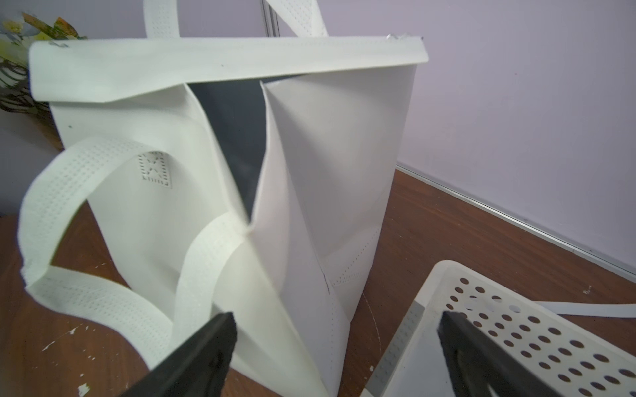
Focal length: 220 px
The distance from the fingertips to the white perforated basket located at (570, 359) is 26cm.
